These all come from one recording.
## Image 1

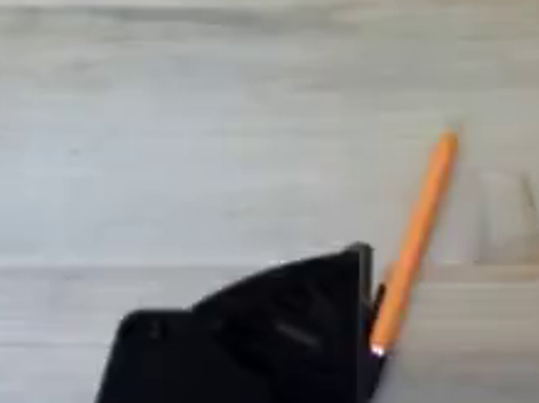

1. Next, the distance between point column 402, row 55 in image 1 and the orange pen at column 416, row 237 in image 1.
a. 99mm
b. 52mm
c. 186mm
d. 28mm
a.
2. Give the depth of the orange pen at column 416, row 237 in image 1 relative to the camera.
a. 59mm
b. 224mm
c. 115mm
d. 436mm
d.
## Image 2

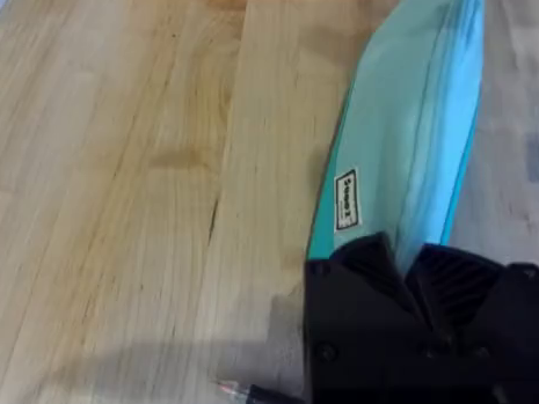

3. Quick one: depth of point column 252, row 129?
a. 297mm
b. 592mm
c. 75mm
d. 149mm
a.
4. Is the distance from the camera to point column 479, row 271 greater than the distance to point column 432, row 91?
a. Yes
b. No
b.
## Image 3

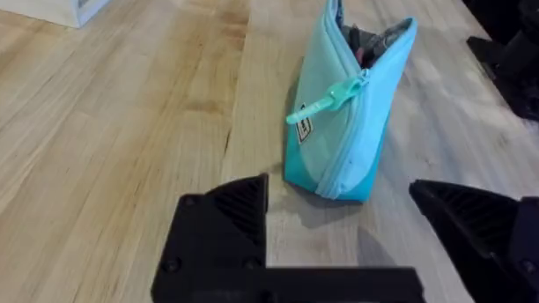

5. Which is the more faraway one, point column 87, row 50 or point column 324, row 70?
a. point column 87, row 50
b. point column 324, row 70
a.
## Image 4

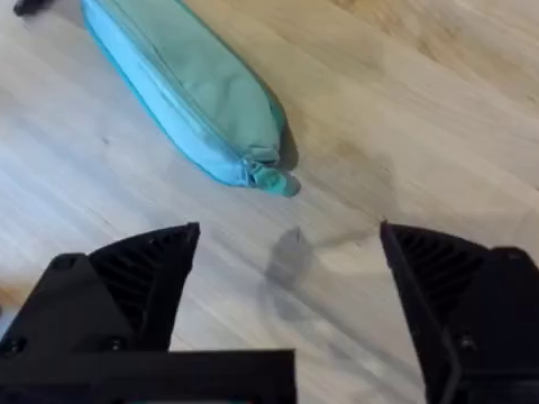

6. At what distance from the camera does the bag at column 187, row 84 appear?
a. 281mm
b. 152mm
a.
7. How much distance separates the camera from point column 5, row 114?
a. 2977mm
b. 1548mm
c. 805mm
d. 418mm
d.
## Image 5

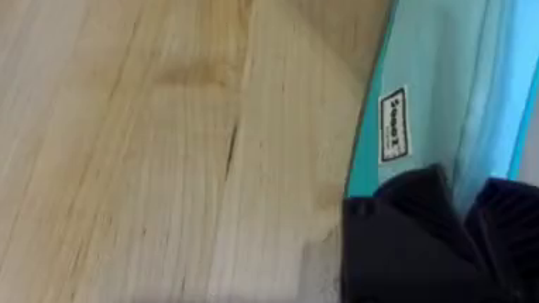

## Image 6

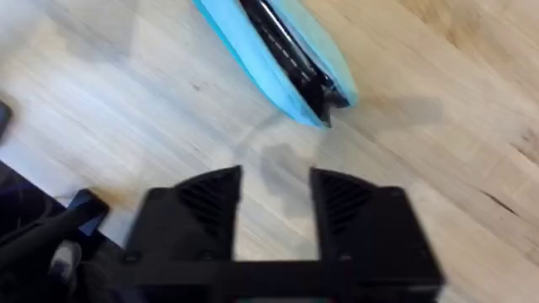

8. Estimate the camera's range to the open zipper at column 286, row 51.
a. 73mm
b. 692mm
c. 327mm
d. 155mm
c.
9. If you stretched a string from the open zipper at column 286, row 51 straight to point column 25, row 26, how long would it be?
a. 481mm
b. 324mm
b.
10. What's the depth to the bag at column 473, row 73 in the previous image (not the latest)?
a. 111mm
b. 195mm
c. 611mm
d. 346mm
b.
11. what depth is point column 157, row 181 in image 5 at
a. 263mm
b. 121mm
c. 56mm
a.
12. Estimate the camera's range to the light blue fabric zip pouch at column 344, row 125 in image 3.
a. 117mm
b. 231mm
b.
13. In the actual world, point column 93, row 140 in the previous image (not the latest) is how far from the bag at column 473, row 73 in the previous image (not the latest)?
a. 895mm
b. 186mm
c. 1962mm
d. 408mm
b.
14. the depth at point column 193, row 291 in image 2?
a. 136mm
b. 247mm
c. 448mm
b.
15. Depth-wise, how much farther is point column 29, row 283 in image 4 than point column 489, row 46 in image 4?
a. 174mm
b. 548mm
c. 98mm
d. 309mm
c.
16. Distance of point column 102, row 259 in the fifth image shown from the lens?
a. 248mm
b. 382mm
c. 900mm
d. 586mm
a.
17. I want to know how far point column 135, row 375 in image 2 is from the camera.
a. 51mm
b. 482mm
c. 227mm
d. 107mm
c.
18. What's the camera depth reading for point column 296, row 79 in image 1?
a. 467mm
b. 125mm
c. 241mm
a.
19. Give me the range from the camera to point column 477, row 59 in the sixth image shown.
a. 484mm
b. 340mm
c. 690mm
b.
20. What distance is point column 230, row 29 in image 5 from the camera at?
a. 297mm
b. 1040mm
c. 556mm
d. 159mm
a.
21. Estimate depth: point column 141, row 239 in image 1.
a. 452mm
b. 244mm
a.
